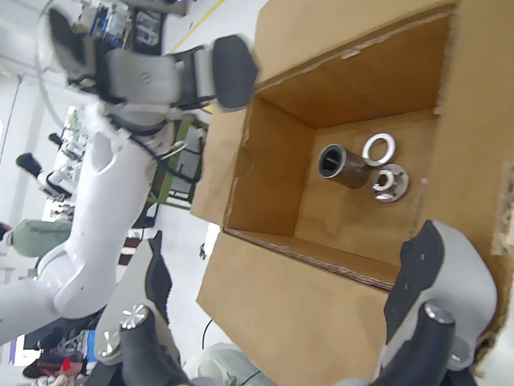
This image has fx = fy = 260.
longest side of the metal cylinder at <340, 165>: 3 in.
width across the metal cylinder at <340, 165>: 2 in.
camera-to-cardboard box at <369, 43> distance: 10 in.
